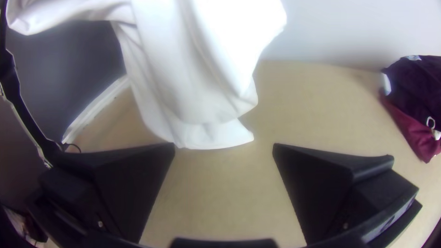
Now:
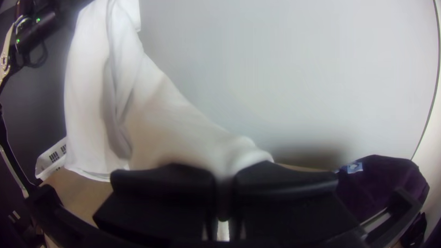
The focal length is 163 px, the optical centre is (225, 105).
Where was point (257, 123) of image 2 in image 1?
[300, 29]
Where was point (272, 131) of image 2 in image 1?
[317, 37]
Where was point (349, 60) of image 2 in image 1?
out of view
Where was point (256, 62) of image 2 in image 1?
out of view
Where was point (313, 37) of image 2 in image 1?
out of view
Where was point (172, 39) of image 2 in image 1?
out of view
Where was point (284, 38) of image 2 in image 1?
out of view
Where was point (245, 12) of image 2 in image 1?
out of view
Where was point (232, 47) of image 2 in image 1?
out of view
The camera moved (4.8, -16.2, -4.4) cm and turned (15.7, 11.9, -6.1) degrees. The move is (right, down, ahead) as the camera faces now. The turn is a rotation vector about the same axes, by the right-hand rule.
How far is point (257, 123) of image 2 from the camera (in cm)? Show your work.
Match in image 1: (300, 29)
Lens distortion: too large to triangulate
Depth by eye ≈ 60.9 cm
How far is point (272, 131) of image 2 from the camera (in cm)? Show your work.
Match in image 1: (317, 37)
Lens distortion: too large to triangulate
Depth by eye ≈ 59.6 cm
